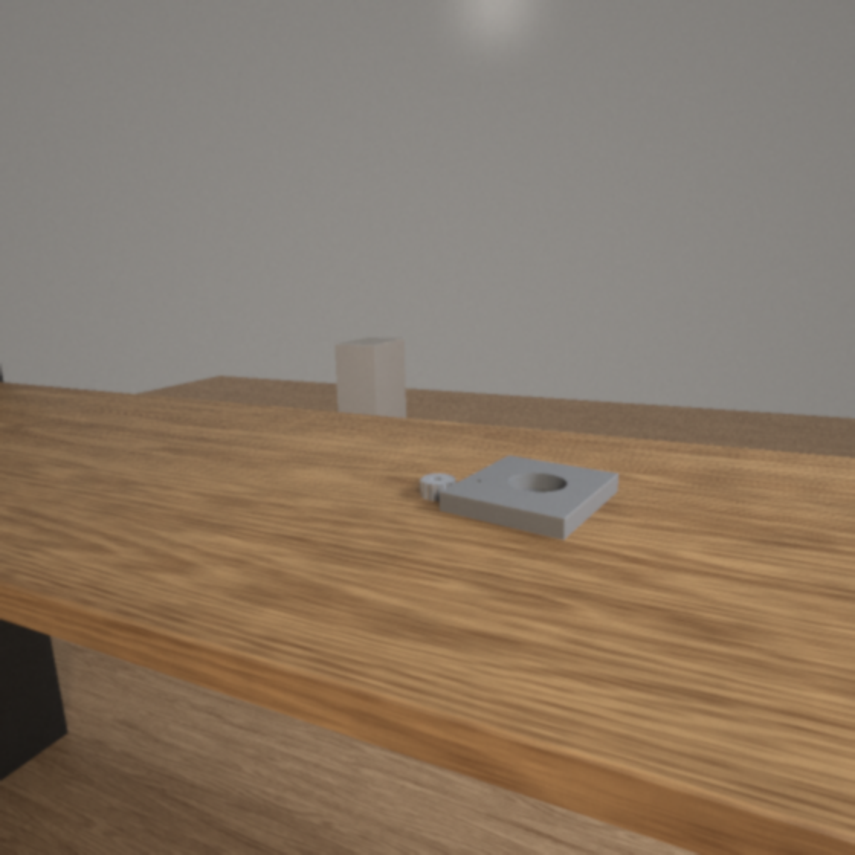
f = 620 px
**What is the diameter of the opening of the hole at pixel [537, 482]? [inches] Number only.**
2

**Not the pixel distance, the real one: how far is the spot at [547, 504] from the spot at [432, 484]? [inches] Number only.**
4

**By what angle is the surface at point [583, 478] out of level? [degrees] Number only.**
0

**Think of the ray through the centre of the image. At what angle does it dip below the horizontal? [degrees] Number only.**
14

